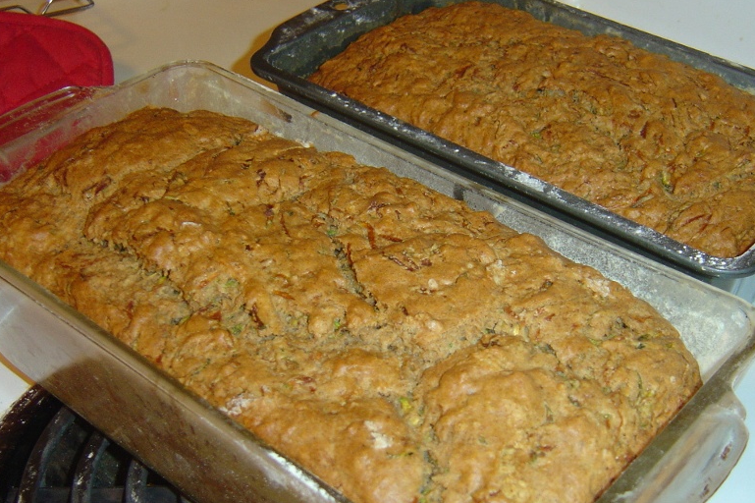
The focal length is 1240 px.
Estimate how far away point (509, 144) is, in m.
0.465
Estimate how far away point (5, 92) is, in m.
0.512
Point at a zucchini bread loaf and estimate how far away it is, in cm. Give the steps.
Pixel: (354, 324)
Opposite edges: (23, 174), (636, 450)
Size in the image = sqrt((636 - 23)^2 + (450 - 174)^2) = 672 px
Physical size: about 19.3 cm
Distance from the camera = focal length * physical size / size in the image = 1240 * 19.3 / 672 = 35.6 cm
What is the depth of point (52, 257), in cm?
37.9
